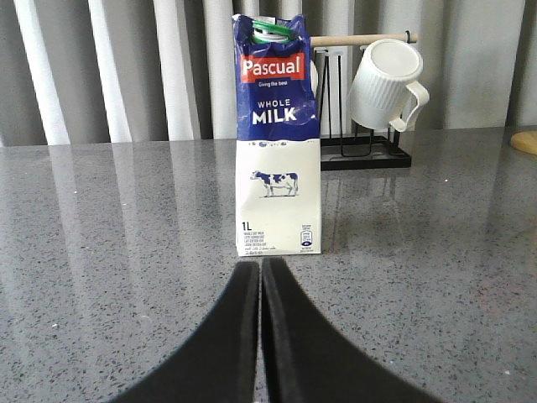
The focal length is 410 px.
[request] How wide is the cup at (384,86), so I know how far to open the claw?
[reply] 0.096m
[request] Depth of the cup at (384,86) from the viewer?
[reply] 0.513m
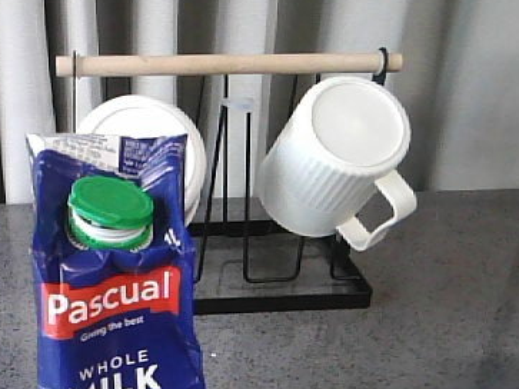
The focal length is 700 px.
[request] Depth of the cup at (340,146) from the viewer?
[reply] 0.446m
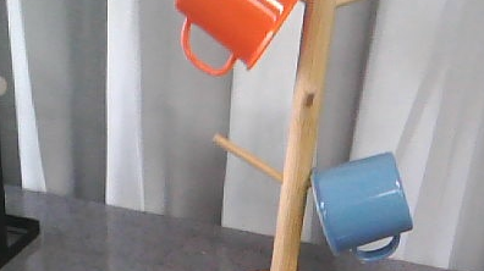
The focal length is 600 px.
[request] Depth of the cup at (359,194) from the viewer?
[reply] 0.463m
